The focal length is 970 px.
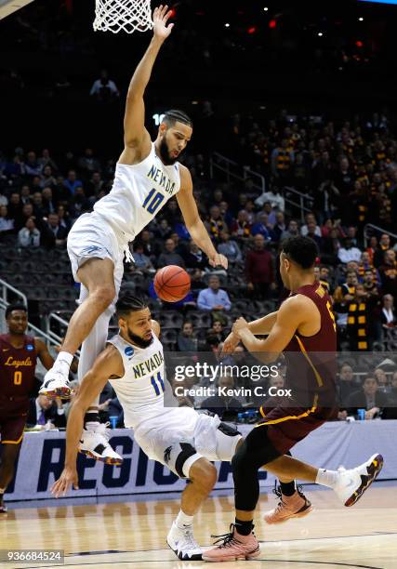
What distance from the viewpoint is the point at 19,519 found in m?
9.87

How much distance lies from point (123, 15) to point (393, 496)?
6730 millimetres

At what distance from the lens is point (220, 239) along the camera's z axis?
1745cm

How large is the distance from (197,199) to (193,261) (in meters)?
3.08

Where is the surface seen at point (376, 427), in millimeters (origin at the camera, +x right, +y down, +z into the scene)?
(2293, 1843, 12578)

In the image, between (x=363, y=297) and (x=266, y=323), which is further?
(x=363, y=297)

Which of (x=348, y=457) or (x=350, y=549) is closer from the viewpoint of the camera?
(x=350, y=549)

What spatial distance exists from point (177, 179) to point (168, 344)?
7237mm

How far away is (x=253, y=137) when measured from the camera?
2244 centimetres

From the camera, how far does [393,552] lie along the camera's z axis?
6.79m

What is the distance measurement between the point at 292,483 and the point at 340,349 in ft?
26.3

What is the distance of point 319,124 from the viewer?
79.2ft

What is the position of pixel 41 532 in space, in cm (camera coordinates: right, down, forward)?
(-141, 222, 873)

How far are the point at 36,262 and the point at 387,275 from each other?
5894 millimetres

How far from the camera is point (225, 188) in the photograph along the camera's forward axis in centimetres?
2077

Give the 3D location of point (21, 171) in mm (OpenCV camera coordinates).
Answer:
(-3264, -2087, 18000)

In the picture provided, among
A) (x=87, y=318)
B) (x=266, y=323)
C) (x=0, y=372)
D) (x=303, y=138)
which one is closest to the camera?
(x=87, y=318)

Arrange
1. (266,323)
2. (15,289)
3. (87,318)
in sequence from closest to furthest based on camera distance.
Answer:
(87,318) → (266,323) → (15,289)

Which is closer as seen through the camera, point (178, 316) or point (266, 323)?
point (266, 323)

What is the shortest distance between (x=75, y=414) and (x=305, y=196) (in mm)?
15521

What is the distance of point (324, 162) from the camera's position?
70.1 ft

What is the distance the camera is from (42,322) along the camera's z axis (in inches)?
560

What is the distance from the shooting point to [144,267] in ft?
51.4
